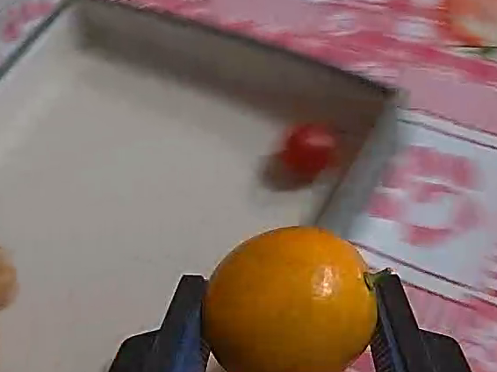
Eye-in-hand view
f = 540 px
how wide would u say the red tomato at (311, 147) is 23 mm
Camera distance of the red tomato at (311, 147)? 212 mm
